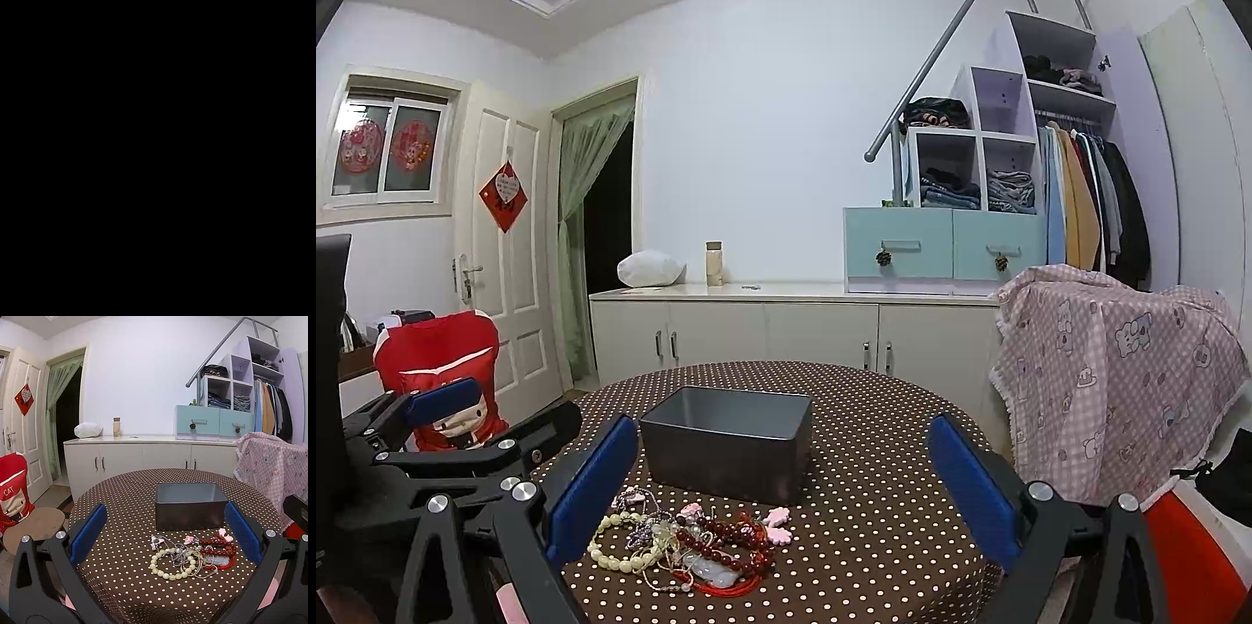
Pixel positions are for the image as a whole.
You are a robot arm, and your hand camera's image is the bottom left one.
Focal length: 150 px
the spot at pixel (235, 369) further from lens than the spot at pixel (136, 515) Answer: yes
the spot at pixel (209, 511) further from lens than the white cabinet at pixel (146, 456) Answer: no
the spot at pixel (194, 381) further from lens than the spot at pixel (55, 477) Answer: no
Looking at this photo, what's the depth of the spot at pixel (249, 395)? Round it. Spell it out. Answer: one hundred five centimetres
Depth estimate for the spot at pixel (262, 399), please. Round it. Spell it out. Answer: ninety-two centimetres
